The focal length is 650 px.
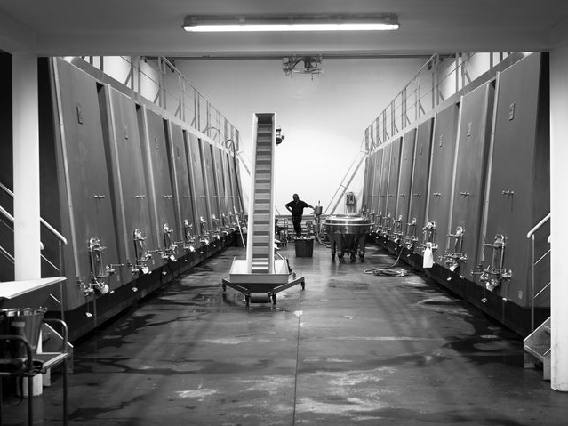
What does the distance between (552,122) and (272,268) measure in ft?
18.7

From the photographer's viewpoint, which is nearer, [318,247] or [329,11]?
[329,11]

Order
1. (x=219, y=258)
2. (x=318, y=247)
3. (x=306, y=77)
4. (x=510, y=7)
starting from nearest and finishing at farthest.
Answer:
(x=510, y=7) < (x=219, y=258) < (x=318, y=247) < (x=306, y=77)

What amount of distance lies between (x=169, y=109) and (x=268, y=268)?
14953mm

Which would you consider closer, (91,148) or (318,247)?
(91,148)

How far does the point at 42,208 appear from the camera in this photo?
644cm

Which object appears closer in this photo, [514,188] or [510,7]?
[510,7]

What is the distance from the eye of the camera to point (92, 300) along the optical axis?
7.33 m

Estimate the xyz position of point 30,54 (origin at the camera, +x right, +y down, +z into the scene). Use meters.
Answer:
(-2.11, -1.32, 5.41)

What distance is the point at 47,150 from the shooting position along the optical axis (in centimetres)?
641

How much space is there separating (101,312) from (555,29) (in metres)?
5.95

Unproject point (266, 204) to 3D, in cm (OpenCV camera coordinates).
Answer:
(-32, -16, 1174)

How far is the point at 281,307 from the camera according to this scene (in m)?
9.60

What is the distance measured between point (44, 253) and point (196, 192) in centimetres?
814

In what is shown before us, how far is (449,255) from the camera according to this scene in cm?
887

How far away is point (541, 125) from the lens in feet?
20.3

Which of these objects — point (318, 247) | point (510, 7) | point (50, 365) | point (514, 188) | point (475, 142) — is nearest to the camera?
point (50, 365)

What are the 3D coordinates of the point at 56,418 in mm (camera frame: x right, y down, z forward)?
(-1642, 1482, 4692)

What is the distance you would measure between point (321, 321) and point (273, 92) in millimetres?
17554

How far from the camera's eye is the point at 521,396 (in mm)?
5114

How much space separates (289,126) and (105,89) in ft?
55.4

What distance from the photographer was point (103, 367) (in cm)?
618

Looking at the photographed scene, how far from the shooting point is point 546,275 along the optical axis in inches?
244
